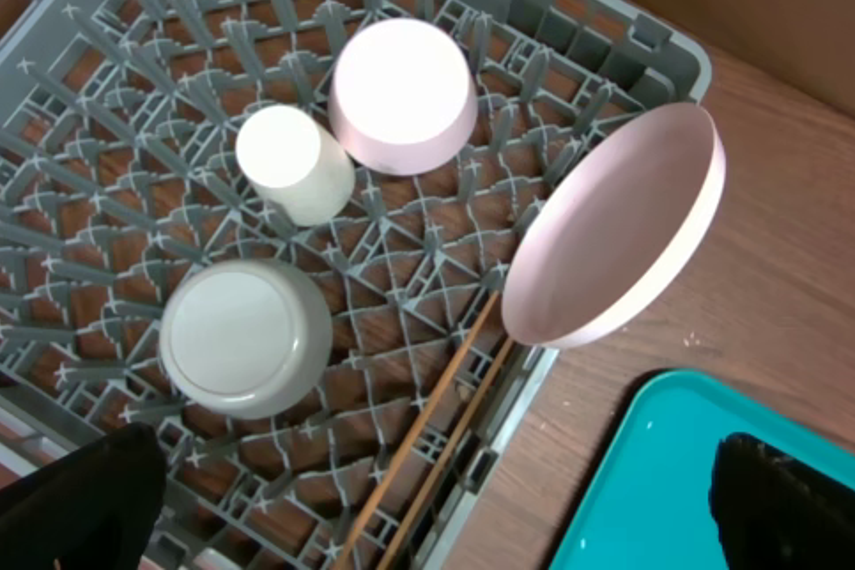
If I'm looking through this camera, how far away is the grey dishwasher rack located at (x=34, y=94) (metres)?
About 0.483 metres.
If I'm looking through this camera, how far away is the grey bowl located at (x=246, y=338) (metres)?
About 0.375 metres.
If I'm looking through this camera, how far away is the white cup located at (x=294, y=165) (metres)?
About 0.379 metres.
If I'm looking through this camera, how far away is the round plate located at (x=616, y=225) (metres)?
About 0.393 metres.
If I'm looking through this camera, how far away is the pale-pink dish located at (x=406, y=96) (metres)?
About 0.413 metres.
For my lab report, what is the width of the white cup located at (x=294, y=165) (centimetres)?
About 6.2 centimetres.
